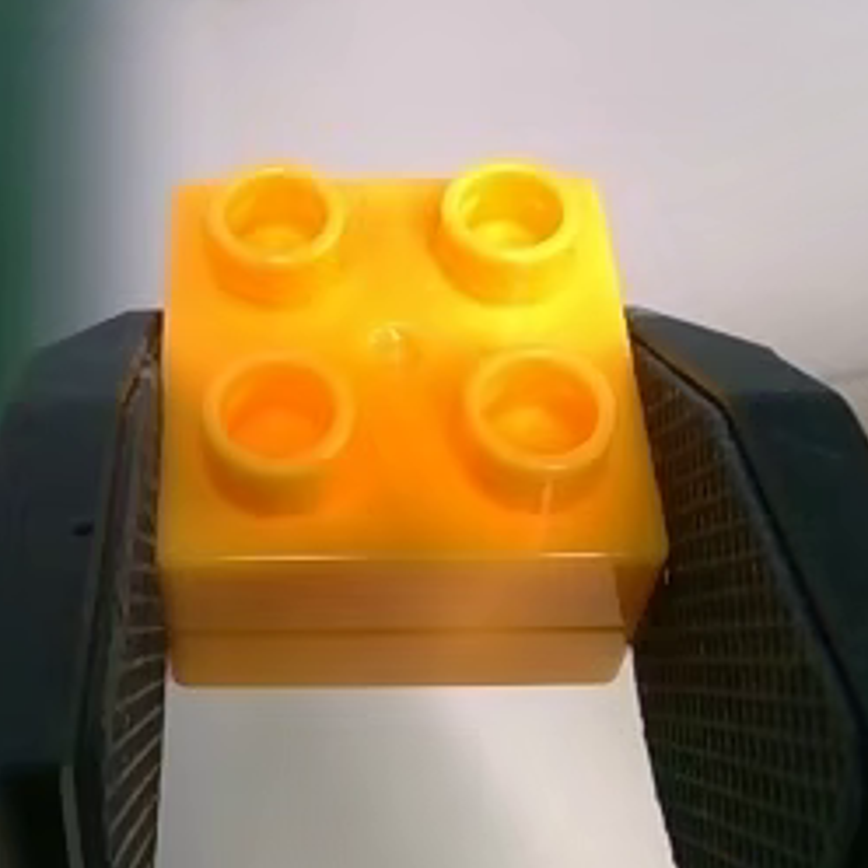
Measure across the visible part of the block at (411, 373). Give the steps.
Physical span ≈ 3.2 cm
Endpoints: (411, 180), (411, 631)
Span in pixels = 631 − 180 = 451 px
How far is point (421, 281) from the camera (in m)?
0.095
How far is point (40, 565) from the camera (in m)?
0.067
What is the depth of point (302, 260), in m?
0.092
